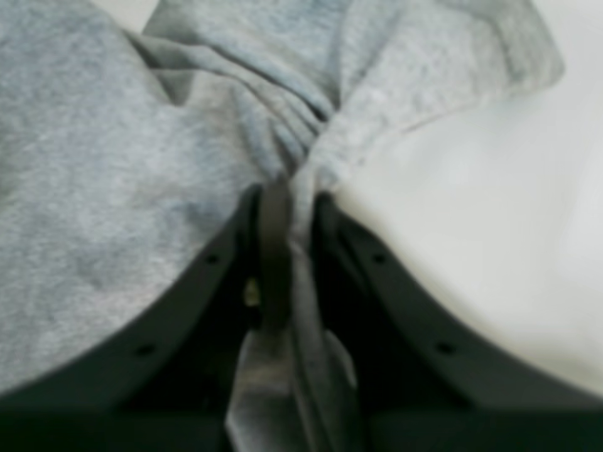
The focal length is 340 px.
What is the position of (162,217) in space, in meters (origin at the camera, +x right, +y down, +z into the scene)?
(-0.052, -0.003, 0.128)

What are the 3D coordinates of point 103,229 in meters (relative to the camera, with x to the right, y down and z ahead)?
(-0.076, 0.001, 0.131)

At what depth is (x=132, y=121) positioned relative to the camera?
133 millimetres

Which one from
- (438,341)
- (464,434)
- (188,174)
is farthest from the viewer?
(188,174)

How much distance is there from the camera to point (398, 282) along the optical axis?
76 millimetres

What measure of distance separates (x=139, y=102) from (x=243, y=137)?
4.3cm

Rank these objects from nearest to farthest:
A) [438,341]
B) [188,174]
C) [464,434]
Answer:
[464,434] → [438,341] → [188,174]

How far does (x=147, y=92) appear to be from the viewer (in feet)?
0.435

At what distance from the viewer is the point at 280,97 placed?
0.131 metres

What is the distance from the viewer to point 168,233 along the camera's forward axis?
0.127m

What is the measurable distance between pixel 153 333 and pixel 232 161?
78mm

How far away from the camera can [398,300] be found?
7.0 cm

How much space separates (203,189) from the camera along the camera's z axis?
0.416 feet

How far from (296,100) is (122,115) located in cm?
6.8

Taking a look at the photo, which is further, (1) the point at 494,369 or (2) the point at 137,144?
(2) the point at 137,144

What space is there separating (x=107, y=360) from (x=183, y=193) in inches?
3.20

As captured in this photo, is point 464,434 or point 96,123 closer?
point 464,434

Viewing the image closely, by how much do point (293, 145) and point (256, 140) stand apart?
14 mm

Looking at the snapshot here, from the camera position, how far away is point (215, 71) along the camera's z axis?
137mm

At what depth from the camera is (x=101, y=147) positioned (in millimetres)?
135

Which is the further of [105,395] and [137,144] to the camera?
[137,144]

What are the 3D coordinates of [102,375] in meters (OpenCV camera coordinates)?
(-0.031, 0.023, 0.052)

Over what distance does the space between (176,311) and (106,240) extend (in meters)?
0.082
